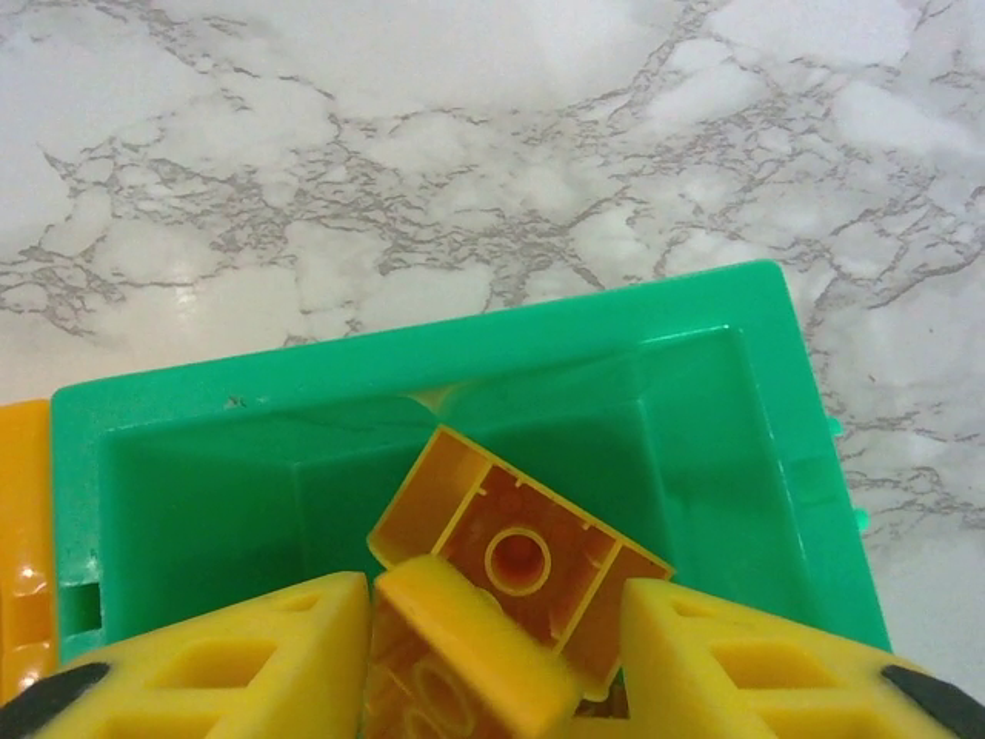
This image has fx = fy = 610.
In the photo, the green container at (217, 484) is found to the left of the gripper.
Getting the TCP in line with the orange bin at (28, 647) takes 7.1 centimetres to the left and 0.5 centimetres down.
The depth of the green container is 12.6 centimetres.
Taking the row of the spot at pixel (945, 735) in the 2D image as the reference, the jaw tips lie above it.
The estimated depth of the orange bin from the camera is 9.2 centimetres.
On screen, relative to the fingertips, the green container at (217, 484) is higher.
